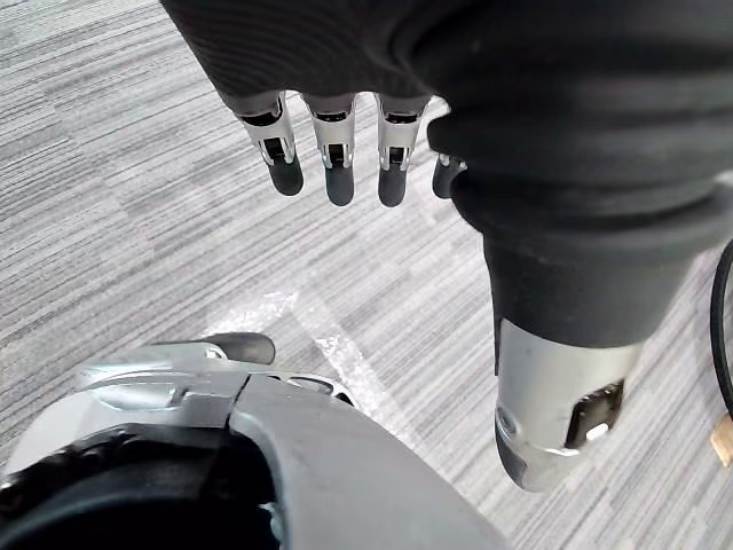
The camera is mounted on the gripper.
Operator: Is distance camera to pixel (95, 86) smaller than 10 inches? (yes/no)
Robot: No
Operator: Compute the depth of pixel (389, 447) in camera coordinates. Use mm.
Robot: 119 millimetres
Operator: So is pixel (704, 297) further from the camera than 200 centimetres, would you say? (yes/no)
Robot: No
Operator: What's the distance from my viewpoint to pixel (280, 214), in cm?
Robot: 54.7 centimetres
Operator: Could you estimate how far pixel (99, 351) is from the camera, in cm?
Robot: 45.8 centimetres
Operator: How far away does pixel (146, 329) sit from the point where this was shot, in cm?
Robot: 47.6 centimetres
